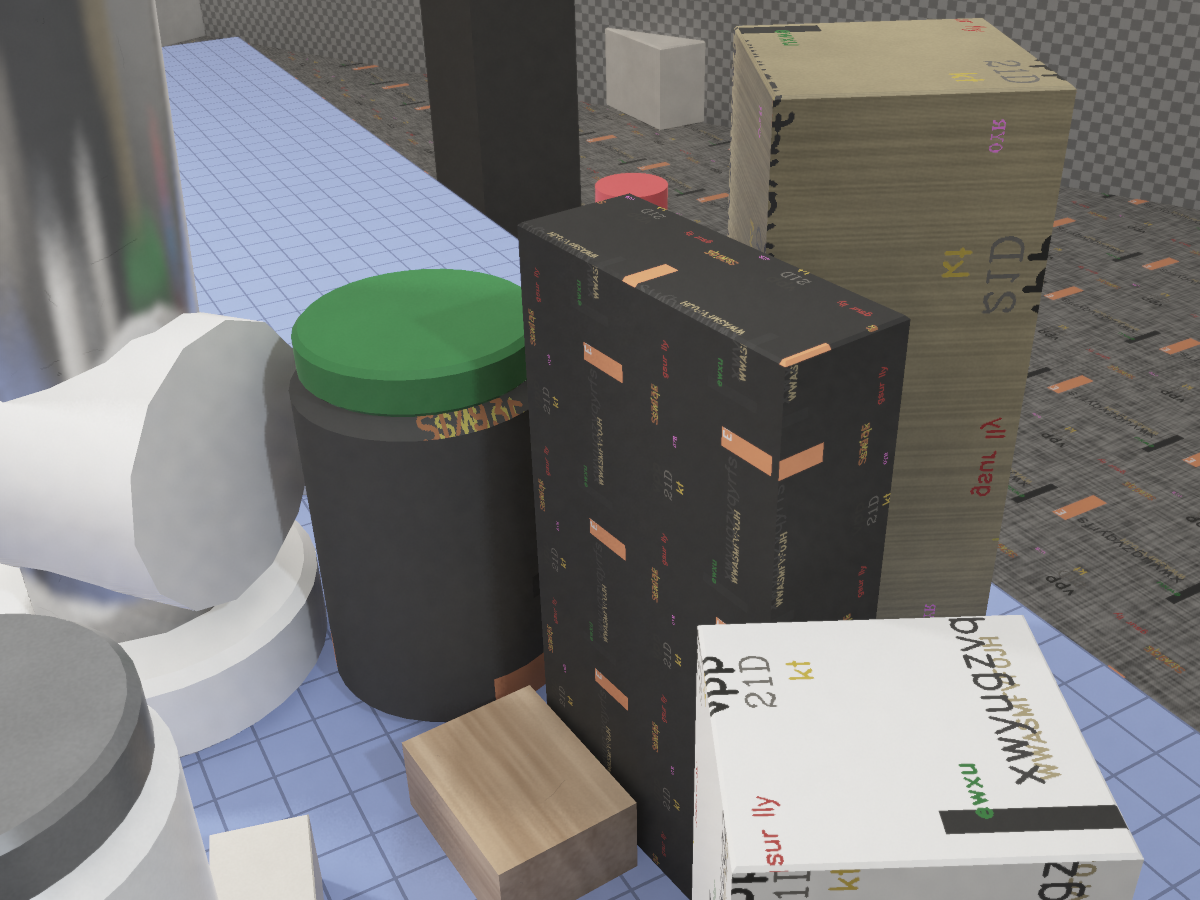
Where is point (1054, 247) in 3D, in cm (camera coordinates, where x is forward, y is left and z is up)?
(253.1, -92.3, 41.1)

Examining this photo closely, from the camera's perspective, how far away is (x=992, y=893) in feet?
0.70

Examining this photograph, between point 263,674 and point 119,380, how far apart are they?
0.369 ft

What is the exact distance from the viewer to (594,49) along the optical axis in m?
3.42

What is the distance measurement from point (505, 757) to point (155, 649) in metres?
0.12

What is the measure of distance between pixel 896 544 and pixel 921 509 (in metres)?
0.01

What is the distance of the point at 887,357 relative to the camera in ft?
0.85

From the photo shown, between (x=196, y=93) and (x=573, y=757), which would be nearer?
(x=573, y=757)

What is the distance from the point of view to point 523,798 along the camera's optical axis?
1.165 feet

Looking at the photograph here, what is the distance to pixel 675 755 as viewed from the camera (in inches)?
13.11

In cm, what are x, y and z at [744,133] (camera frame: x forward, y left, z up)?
(33.9, -3.9, 8.6)

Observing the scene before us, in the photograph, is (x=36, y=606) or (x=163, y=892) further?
(x=36, y=606)

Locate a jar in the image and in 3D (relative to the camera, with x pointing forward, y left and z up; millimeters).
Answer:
(422,488), at (364, 52, -11)

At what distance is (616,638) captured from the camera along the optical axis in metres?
0.34

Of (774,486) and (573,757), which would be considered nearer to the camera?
(774,486)

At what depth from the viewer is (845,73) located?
0.30m

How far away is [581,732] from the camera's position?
37.9cm

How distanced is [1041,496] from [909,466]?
1.51m
